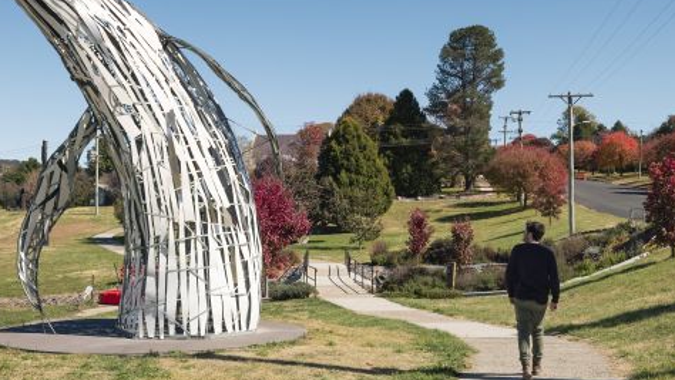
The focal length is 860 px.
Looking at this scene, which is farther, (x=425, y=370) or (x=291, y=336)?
(x=291, y=336)

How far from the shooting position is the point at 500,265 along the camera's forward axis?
30676 millimetres

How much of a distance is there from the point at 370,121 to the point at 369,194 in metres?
28.3

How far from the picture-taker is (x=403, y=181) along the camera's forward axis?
6707cm

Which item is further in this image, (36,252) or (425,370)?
(36,252)

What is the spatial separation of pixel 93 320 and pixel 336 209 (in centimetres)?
3597

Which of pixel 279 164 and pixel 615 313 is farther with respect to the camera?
pixel 615 313

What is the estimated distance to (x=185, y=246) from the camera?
42.1ft

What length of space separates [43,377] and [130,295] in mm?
3121

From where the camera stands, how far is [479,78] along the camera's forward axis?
76.3 m

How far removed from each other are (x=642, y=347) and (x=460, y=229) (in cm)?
1675

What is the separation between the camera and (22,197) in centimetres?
7403

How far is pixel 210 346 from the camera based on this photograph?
12.2 metres

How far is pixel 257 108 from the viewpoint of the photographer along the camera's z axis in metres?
13.7

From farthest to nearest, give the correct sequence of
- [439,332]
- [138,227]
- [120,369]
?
[439,332], [138,227], [120,369]

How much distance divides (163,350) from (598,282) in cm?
1460

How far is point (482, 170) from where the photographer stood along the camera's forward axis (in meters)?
70.7

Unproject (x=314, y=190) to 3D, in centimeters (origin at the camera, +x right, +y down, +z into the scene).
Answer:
(-145, 1, 5196)

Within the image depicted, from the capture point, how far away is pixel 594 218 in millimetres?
46645

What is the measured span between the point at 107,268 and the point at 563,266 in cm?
1876

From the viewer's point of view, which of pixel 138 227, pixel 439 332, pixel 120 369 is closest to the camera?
pixel 120 369

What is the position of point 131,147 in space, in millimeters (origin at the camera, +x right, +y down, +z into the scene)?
(-3020, -624, 12519)

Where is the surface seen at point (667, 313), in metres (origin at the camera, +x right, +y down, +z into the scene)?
(5.87, 2.22, 15.55)
